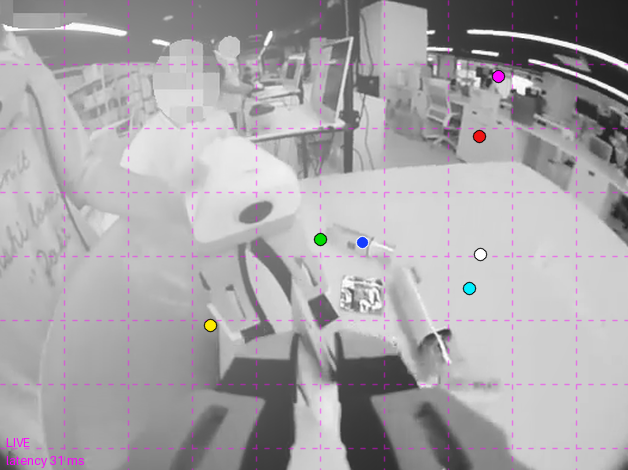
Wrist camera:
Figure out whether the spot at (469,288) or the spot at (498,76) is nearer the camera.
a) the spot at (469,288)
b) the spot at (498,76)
a)
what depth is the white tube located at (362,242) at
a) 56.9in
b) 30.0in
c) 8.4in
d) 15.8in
d)
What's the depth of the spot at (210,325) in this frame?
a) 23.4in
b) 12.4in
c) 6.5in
b)
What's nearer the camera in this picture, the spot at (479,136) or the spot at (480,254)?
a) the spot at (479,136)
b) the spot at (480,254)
b)
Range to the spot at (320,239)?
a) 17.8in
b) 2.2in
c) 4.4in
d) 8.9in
a)
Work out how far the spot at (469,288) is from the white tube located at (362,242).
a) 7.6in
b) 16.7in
a)
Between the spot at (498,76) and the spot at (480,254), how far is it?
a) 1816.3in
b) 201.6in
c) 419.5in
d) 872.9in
b)
